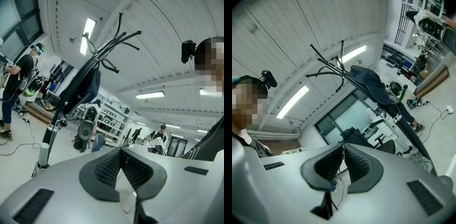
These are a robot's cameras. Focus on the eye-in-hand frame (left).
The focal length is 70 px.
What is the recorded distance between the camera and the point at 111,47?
290mm

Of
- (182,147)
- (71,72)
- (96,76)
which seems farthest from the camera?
(71,72)

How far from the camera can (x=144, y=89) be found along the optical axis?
2365mm

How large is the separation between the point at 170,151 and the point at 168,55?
22.490 feet

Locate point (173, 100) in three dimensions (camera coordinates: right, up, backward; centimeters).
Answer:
(231.1, 42.4, -212.8)

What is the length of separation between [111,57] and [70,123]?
3.799 metres

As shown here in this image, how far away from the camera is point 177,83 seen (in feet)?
4.756

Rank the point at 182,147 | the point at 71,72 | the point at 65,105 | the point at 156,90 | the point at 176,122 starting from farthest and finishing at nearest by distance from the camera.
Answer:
the point at 71,72
the point at 182,147
the point at 176,122
the point at 156,90
the point at 65,105

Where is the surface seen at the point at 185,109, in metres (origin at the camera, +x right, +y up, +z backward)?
(2.997, 0.080, -2.105)

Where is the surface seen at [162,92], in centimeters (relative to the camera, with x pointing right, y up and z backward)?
(142.7, 55.8, -172.7)

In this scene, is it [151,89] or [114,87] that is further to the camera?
[114,87]

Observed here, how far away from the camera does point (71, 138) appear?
7.538 ft

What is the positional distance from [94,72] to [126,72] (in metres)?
2.344

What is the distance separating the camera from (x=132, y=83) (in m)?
2.634

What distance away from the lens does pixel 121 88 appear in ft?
11.243

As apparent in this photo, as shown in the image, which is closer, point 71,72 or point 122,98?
point 122,98

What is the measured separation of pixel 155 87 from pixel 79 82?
253.2 centimetres

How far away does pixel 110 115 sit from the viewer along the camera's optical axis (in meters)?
3.389

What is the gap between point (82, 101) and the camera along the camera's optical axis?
0.297 metres

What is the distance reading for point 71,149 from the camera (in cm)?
170.2

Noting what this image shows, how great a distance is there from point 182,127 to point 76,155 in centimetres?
532.6

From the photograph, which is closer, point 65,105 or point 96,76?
point 65,105

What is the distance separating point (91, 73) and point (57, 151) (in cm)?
185.5
